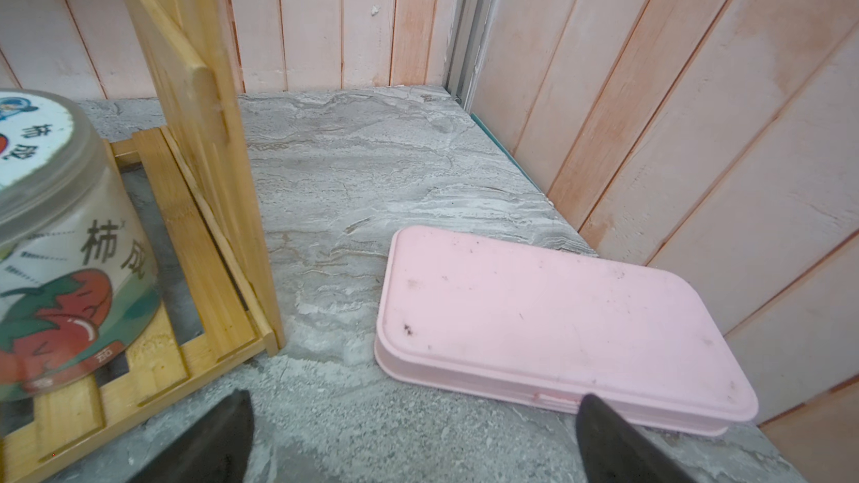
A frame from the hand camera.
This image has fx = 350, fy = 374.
Query: How far to the left or right of where the gripper is pointing is the pink case near column 555, row 322? Use m. Use signs: + is left.
Result: -0.081
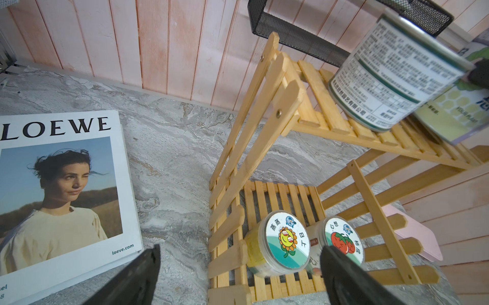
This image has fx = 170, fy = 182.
Query: How far to the left or right of where the gripper is pointing is the sunflower-lid jar near column 287, row 239? Use m. Use signs: + is left.
Result: -0.070
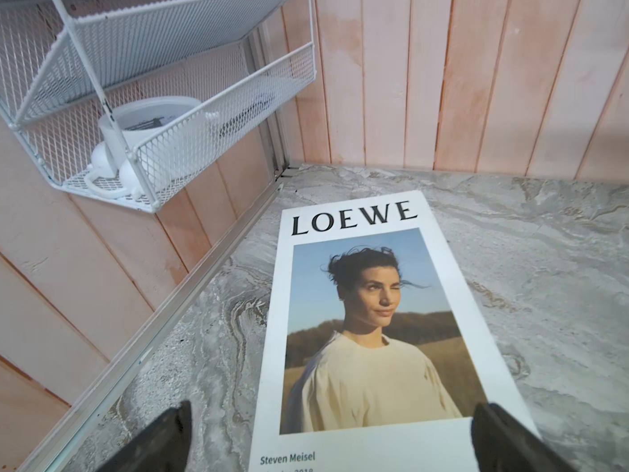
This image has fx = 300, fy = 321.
Query: How far to the left or right of where the gripper is pointing is the magazine near column 370, row 343? Use m. Positive means left.
Result: -0.029
